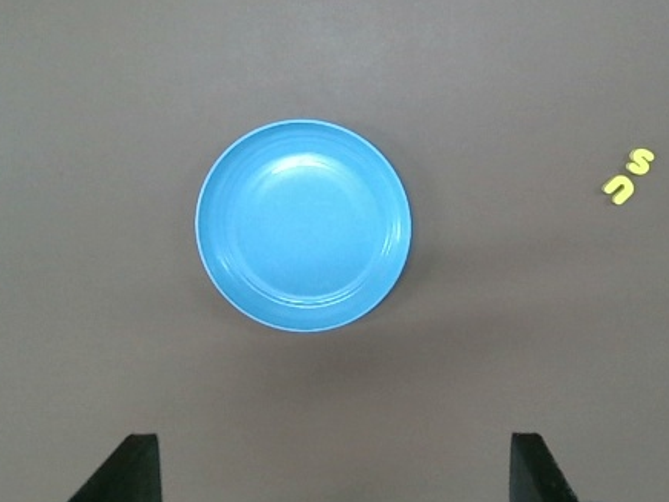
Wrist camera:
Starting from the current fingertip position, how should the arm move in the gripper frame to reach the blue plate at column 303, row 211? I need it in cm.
left by 5.8 centimeters, then up by 3.7 centimeters, then forward by 40.2 centimeters
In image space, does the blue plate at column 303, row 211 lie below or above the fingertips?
above
